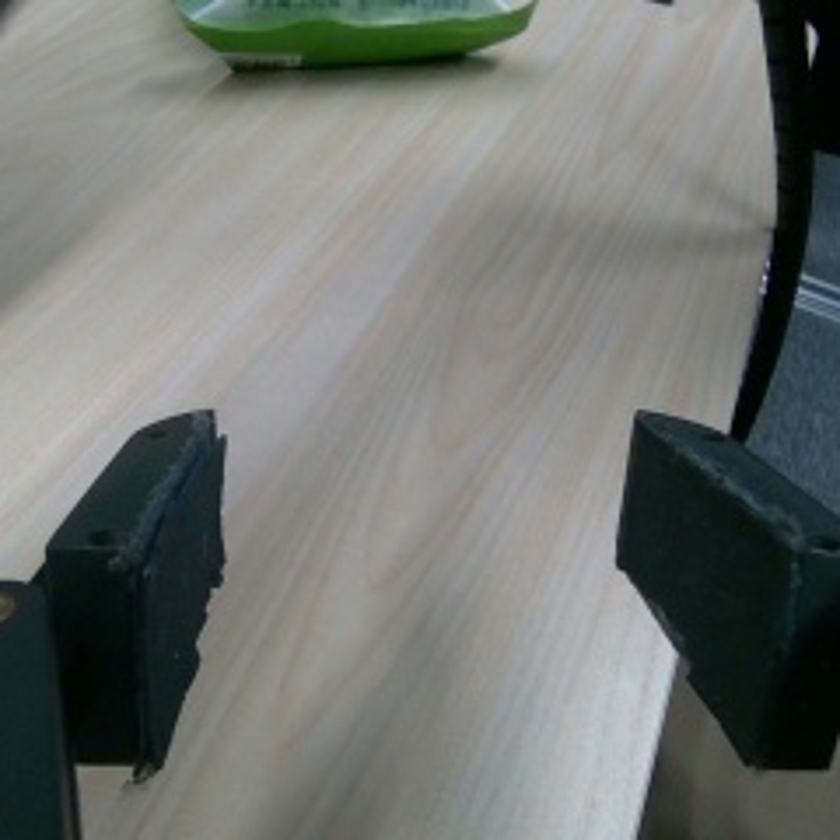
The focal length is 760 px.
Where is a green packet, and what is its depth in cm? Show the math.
Pixel: (365, 40)
Opposite edges: (197, 35), (512, 35)
Apparent size = 512 − 197 = 315 px
Physical size ≈ 12.7 cm
Distance = focal length × physical size / apparent size = 760 × 12.7 / 315 = 30.6 cm
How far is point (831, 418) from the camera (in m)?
1.06
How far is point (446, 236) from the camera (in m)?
0.25
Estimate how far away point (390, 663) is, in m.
0.16
